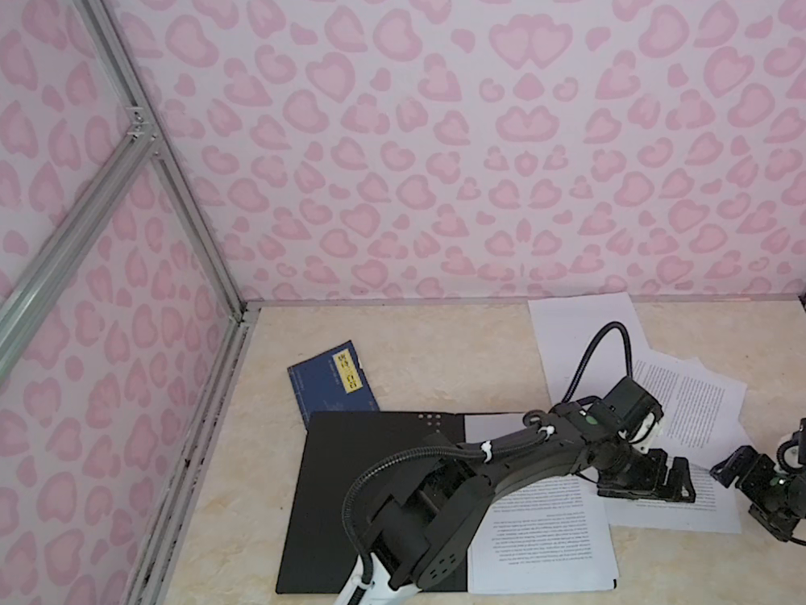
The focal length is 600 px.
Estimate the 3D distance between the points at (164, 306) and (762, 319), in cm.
112.0
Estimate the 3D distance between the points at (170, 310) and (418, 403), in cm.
46.2
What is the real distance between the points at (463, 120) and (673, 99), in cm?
33.5
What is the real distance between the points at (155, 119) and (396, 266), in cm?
46.6
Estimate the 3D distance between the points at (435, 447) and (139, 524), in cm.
65.0
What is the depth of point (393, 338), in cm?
118.3
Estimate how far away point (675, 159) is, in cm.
102.6
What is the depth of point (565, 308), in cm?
121.6
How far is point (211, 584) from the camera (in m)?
0.877
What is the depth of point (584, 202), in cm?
109.3
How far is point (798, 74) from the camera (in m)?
0.918
